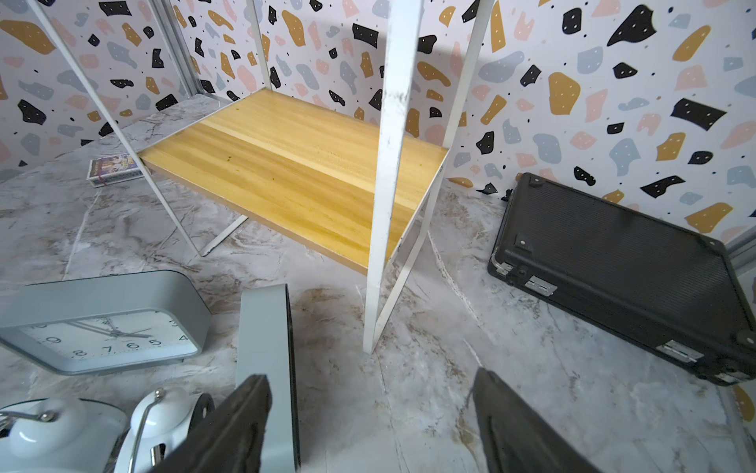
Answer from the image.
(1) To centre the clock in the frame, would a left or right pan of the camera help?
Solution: left
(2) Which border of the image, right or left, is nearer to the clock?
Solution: left
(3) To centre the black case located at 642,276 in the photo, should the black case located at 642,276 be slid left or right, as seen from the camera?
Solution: left
